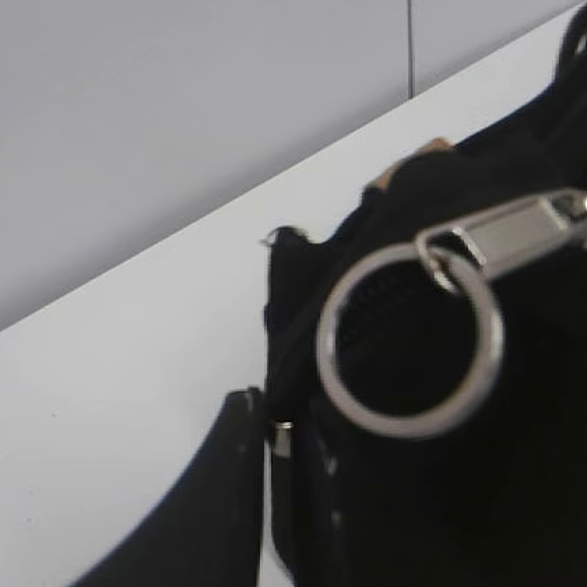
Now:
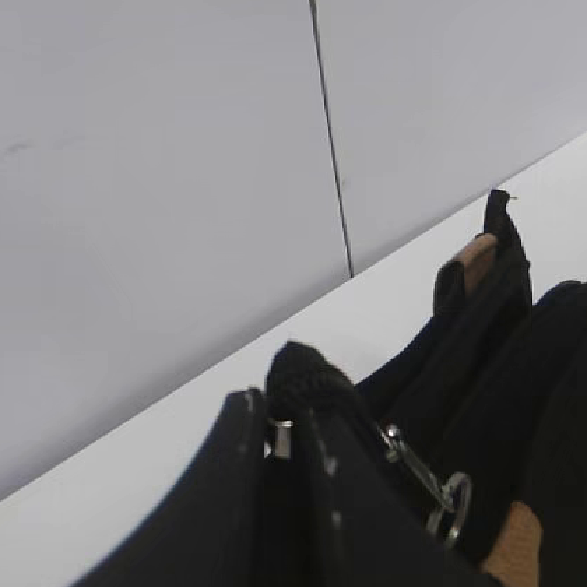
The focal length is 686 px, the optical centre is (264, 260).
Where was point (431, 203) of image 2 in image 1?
[509, 14]
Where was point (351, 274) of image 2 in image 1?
[411, 95]
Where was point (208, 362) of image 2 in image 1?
[248, 186]
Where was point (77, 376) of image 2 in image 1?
[102, 187]
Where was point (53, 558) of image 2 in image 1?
[81, 377]
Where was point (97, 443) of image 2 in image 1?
[125, 264]
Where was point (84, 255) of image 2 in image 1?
[108, 36]
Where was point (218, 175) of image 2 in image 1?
out of view
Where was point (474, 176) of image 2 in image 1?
out of view
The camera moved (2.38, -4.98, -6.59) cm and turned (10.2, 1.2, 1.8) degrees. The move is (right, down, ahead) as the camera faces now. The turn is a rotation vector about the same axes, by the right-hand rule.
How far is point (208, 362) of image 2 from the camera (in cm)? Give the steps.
Same point in image 1: (248, 186)
Lens distortion: small
Without the rotation = (248, 186) rotated by (-10.2, -1.2, -1.8) degrees = (233, 309)
Parallax in y = 309 - 362 = -53 px
Pixels from centre = 309 - 260 = 49 px
Depth = (focal length * move down - pixels from centre * move ahead) / parallax = (686 * (-4.98) - 49 * (-6.59)) / (-53) = (-3416.28 - (-322.91)) / (-53) = -3093.37 / (-53) = 58.4 cm
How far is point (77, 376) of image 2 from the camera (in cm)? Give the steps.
Same point in image 1: (102, 187)
Lens distortion: small
Without the rotation = (102, 187) rotated by (-10.2, -1.2, -1.8) degrees = (87, 315)
Parallax in y = 315 - 376 = -61 px
Pixels from centre = 315 - 260 = 55 px
Depth = (focal length * move down - pixels from centre * move ahead) / parallax = (686 * (-4.98) - 55 * (-6.59)) / (-61) = (-3416.28 - (-362.45)) / (-61) = -3053.83 / (-61) = 50.1 cm
